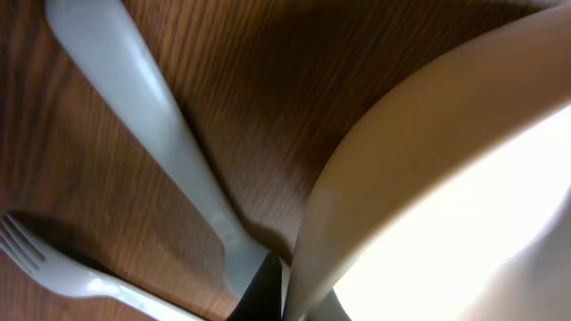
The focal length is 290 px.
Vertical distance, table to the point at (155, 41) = 0.0cm
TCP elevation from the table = 3.2cm
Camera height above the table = 9.4cm
